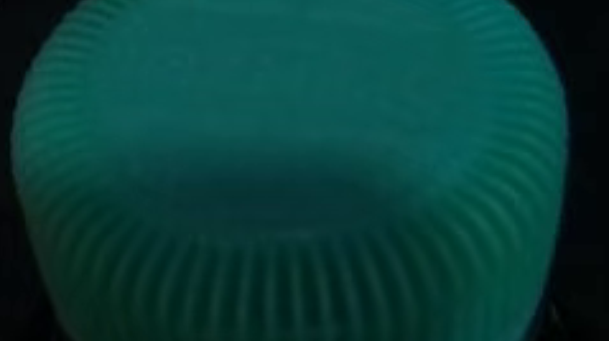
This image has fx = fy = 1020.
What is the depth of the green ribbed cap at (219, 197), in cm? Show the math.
Physical size ~ 3.5 cm
Endpoints: (21, 197), (559, 197)
Apparent size = 559 - 21 = 538 px
Depth = focal length * physical size / apparent size = 1020 * 3.5 / 538 = 6.6 cm
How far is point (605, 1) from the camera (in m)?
0.59
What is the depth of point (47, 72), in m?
0.07
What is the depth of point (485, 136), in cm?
6.4
